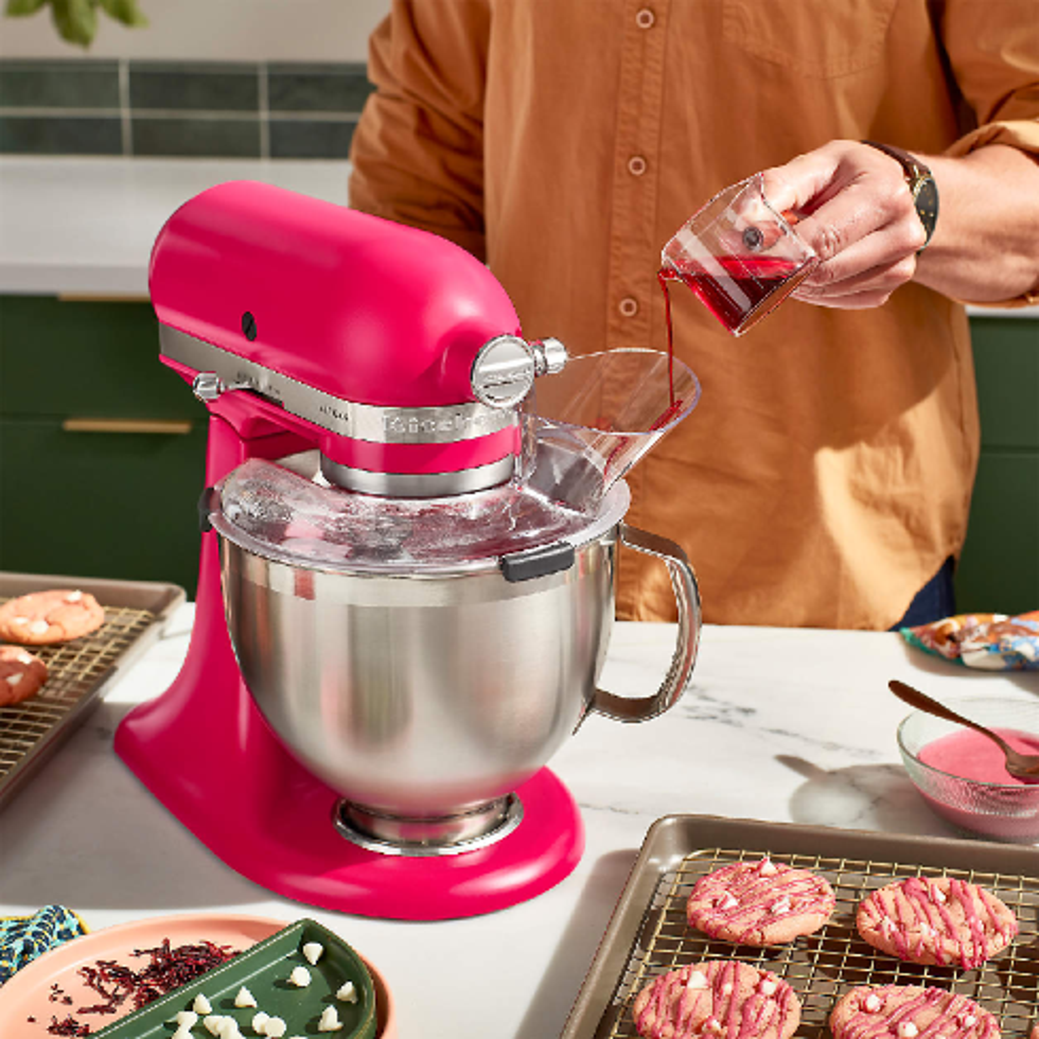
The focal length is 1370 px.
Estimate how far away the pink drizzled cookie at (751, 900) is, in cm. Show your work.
Endpoints: (687, 921), (834, 892)
Physical size ~ 8.6 cm
Apparent size = sqrt((834 - 687)**2 + (921 - 892)**2) = 150 px
Depth = focal length * physical size / apparent size = 1370 * 8.6 / 150 = 78.5 cm
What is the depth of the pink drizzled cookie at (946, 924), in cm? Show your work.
Endpoints: (857, 910), (1017, 931)
Physical size ~ 9.1 cm
Apparent size = sqrt((1017 - 857)**2 + (931 - 910)**2) = 161 px
Depth = focal length * physical size / apparent size = 1370 * 9.1 / 161 = 77.4 cm
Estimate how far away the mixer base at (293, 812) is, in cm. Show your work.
Endpoints: (124, 715), (555, 886)
Physical size ~ 29.4 cm
Apparent size = sqrt((555 - 124)**2 + (886 - 715)**2) = 464 px
Depth = focal length * physical size / apparent size = 1370 * 29.4 / 464 = 86.8 cm
